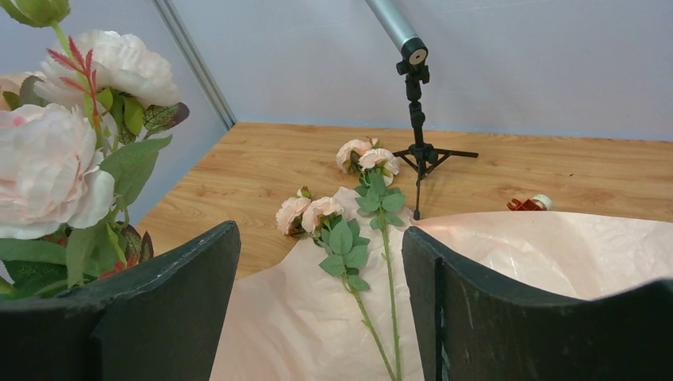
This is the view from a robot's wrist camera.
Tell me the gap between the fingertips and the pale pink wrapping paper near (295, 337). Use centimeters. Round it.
37
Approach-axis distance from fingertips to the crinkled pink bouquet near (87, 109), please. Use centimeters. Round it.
7
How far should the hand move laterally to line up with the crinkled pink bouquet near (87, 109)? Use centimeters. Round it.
13 to the left
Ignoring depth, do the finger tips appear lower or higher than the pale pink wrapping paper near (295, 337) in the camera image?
higher
